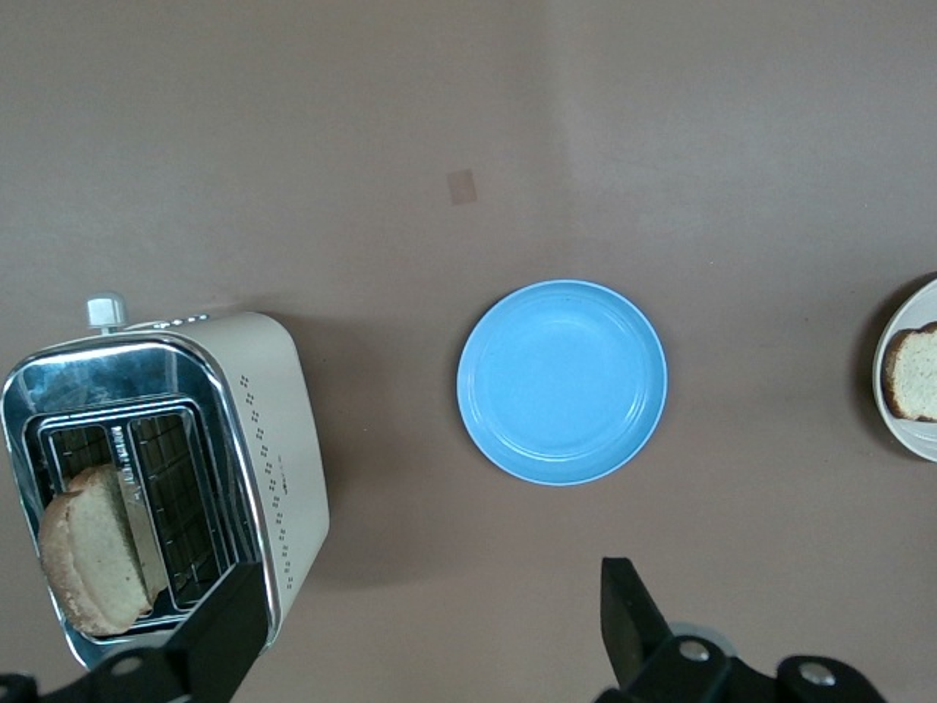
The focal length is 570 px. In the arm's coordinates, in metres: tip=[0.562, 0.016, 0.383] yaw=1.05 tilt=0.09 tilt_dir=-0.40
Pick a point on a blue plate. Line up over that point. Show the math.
Blue plate: pixel (561, 384)
Going straight down, the gripper lands at: (457, 350)
Offset right in the image ≈ 0.099 m
Offset up in the image ≈ -0.034 m
Image right, in the arm's axes = (cos(yaw), sin(yaw)) = (cos(1.05), sin(1.05)) = (0.498, 0.867)
Image up, in the arm's axes = (-sin(yaw), cos(yaw)) = (-0.867, 0.498)
Move = offset right · image right + offset up · image up = 0.099 · (0.498, 0.867) + (-0.034) · (-0.867, 0.498) = (0.079, 0.069) m
New position = tip + move = (0.562, 0.016) + (0.079, 0.069) = (0.641, 0.085) m
Distance to move = √(0.079² + 0.069²) = 0.105 m
Already lined up (within 0.02 m)? 0.105 ≥ 0.02, so no
